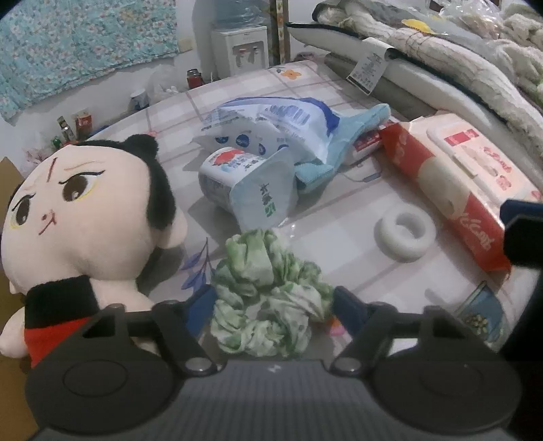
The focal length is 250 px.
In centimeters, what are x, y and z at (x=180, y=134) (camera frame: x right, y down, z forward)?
(-12.4, -13.0, 30.7)

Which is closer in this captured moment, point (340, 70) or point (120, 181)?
point (120, 181)

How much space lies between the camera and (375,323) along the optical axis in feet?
0.267

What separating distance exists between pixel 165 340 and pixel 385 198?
0.720ft

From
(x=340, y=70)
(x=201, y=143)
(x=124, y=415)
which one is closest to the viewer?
(x=124, y=415)

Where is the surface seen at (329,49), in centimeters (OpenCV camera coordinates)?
(10.9, -35.4, 39.0)

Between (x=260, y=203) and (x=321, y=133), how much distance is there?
0.089 metres

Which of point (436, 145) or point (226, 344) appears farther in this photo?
point (436, 145)

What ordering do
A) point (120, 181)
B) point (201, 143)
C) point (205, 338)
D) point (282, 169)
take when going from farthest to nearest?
point (201, 143) → point (282, 169) → point (205, 338) → point (120, 181)

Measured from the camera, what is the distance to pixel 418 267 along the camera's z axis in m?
0.181

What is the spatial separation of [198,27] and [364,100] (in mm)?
1464

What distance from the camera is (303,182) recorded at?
0.198 m

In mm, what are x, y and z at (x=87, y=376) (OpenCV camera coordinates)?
(-48, 37, 44)

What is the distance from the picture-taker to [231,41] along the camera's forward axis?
112.9 cm

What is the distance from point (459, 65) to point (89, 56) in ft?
5.552

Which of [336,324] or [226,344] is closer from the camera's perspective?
[226,344]

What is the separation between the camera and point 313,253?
197mm

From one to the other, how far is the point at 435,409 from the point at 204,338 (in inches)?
6.04

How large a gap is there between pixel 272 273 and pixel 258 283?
0.011m

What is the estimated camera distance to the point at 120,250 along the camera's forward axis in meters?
0.128

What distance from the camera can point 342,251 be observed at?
19.6 centimetres

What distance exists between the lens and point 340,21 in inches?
13.20

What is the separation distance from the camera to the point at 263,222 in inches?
7.82
